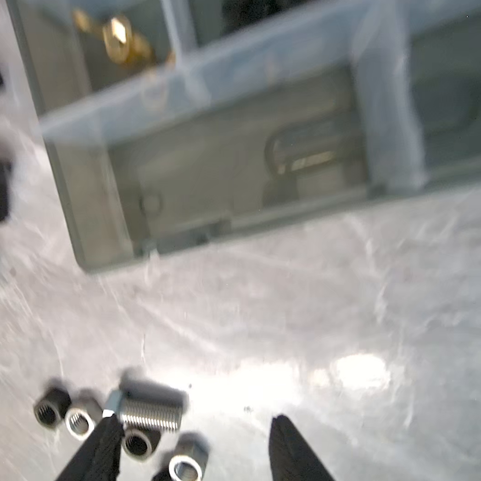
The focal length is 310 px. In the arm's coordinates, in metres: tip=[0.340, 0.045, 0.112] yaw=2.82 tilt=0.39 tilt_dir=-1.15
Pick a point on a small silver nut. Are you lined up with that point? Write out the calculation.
Small silver nut: at (187, 464)
Going straight down, the gripper lands at: (236, 313)
Gap right in the picture ≈ -0.030 m
Gap up in the picture ≈ -0.100 m
Picture right, in the arm's axes = (cos(yaw), sin(yaw)) = (cos(2.82), sin(2.82)) = (-0.949, 0.316)
Picture up, in the arm's axes = (-sin(yaw), cos(yaw)) = (-0.316, -0.949)
Move = gap right × picture right + gap up × picture up = -0.030 × (-0.949, 0.316) + (-0.100) × (-0.316, -0.949) = (0.060, 0.085) m
New position = tip + move = (0.340, 0.045) + (0.060, 0.085) = (0.400, 0.130) m
Length of the move = √(0.060² + 0.085²) = 0.104 m
Lined up (within 0.02 m)? 0.104 ≥ 0.02, so no
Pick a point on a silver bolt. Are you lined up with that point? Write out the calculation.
Silver bolt: at (153, 416)
Going straight down, the gripper lands at: (236, 313)
Gap right in the picture ≈ -0.051 m
Gap up in the picture ≈ -0.065 m
Picture right, in the arm's axes = (cos(yaw), sin(yaw)) = (cos(2.82), sin(2.82)) = (-0.949, 0.316)
Picture up, in the arm's axes = (-sin(yaw), cos(yaw)) = (-0.316, -0.949)
Move = gap right × picture right + gap up × picture up = -0.051 × (-0.949, 0.316) + (-0.065) × (-0.316, -0.949) = (0.069, 0.046) m
New position = tip + move = (0.340, 0.045) + (0.069, 0.046) = (0.409, 0.091) m
Length of the move = √(0.069² + 0.046²) = 0.083 m
Lined up (within 0.02 m)? 0.083 ≥ 0.02, so no
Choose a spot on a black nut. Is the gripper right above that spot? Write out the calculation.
Black nut: at (53, 406)
Going straight down, the gripper lands at: (236, 313)
Gap right in the picture ≈ -0.129 m
Gap up in the picture ≈ -0.072 m
Picture right, in the arm's axes = (cos(yaw), sin(yaw)) = (cos(2.82), sin(2.82)) = (-0.949, 0.316)
Picture up, in the arm's axes = (-sin(yaw), cos(yaw)) = (-0.316, -0.949)
Move = gap right × picture right + gap up × picture up = -0.129 × (-0.949, 0.316) + (-0.072) × (-0.316, -0.949) = (0.145, 0.028) m
New position = tip + move = (0.340, 0.045) + (0.145, 0.028) = (0.485, 0.073) m
Length of the move = √(0.145² + 0.028²) = 0.148 m
Lined up (within 0.02 m)? 0.148 ≥ 0.02, so no
